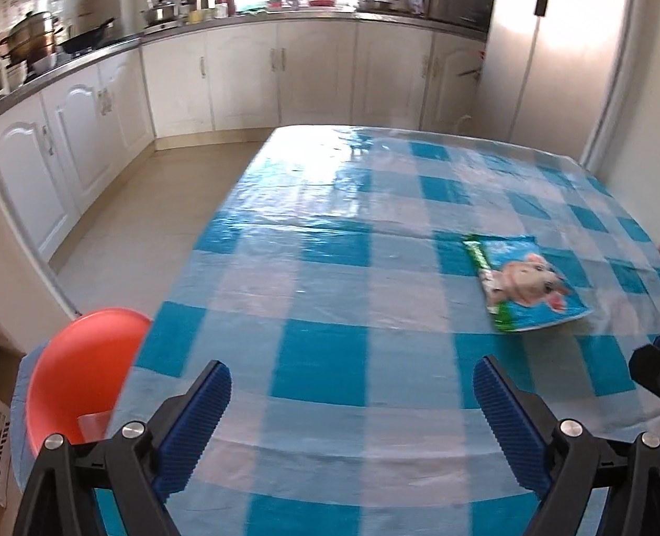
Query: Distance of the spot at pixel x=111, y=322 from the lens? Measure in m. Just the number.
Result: 0.297
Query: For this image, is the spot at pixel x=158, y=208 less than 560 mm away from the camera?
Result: No.
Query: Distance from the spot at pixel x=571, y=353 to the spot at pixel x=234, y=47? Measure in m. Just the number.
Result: 1.826
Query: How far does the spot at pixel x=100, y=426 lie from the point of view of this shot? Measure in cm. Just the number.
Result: 25.8
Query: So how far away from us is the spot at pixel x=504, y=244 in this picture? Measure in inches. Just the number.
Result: 9.8
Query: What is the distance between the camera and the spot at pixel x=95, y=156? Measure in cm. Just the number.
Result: 116.0
